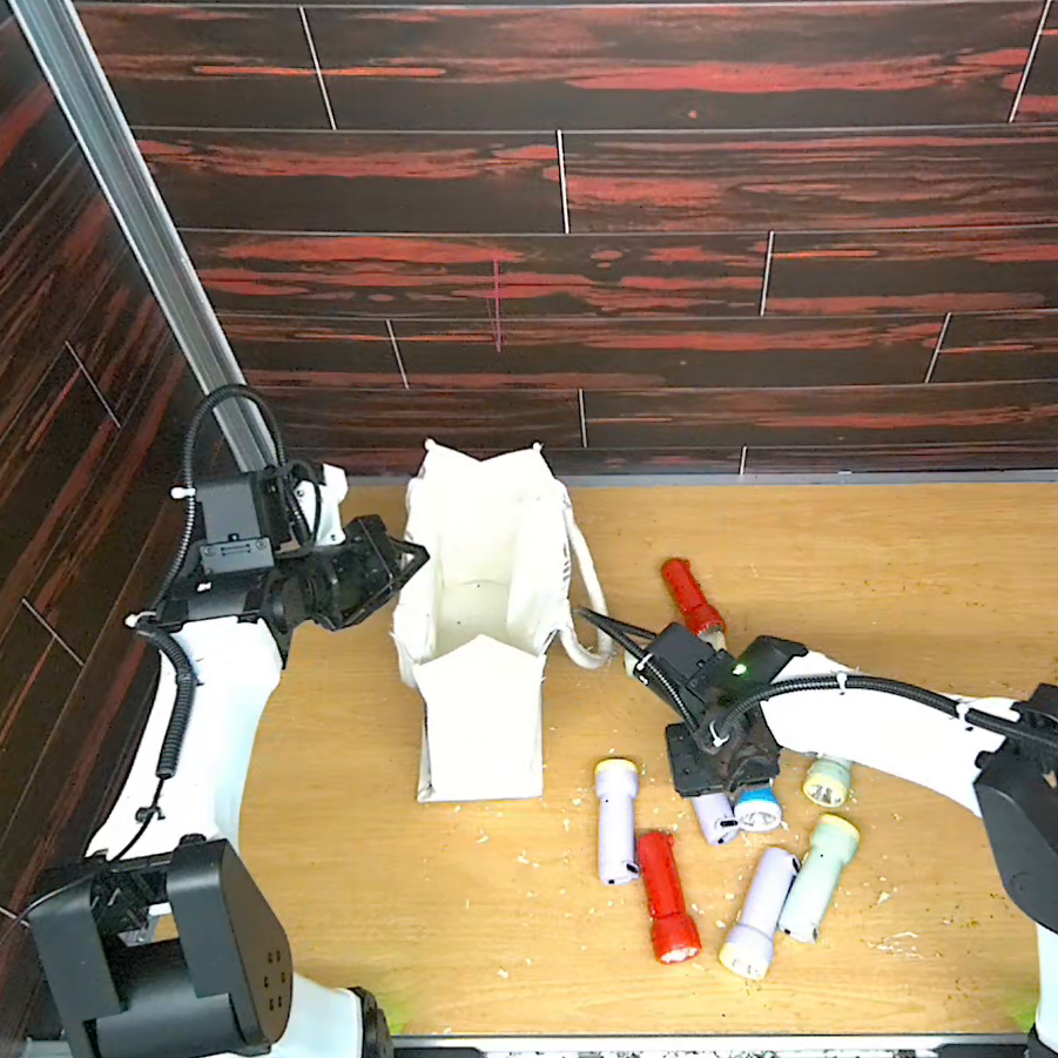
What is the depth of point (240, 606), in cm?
57.4
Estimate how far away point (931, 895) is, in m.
0.860
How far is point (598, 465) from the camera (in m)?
1.232
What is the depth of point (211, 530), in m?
0.629
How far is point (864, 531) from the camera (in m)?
1.177
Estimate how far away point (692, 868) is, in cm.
87.3
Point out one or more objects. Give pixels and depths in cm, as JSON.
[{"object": "red flashlight front", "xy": [675, 936], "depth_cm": 80.9}, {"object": "lavender white flashlight front", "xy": [747, 948], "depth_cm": 80.5}]
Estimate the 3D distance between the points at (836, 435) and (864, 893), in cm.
61.2
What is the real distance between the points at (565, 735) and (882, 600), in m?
0.431
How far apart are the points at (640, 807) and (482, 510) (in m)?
0.355
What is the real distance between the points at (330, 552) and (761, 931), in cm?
52.3
